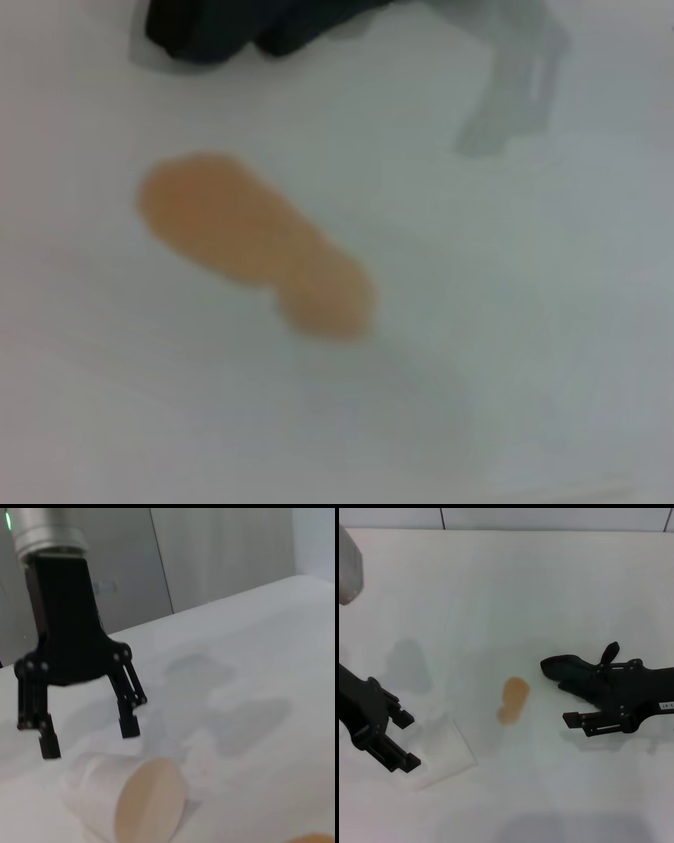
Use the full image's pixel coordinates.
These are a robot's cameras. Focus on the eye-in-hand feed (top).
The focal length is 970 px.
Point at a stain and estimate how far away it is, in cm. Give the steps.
Position in the image: (254, 246)
Opposite edges: (151, 171), (375, 313)
Size in the image = sqrt((375 - 151)^2 + (313 - 171)^2) = 265 px
True size: about 7.7 cm
Depth = focal length * true size / size in the image = 970 * 7.7 / 265 = 28.2 cm
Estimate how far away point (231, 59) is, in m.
0.309
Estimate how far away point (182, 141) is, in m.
0.291
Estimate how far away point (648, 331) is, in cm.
31.9
